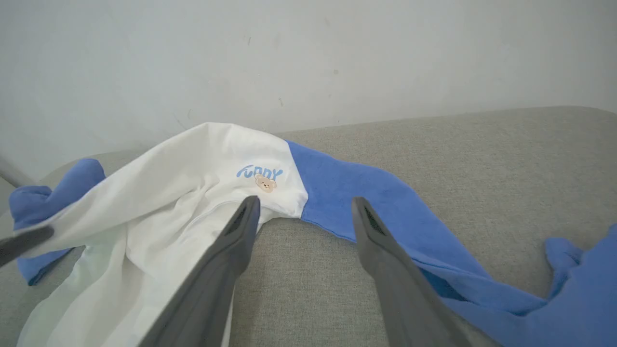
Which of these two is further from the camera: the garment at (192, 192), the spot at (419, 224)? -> The garment at (192, 192)
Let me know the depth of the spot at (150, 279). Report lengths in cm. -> ~21.6cm
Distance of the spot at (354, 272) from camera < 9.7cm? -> No
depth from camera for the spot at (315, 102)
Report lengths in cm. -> ~52.2cm
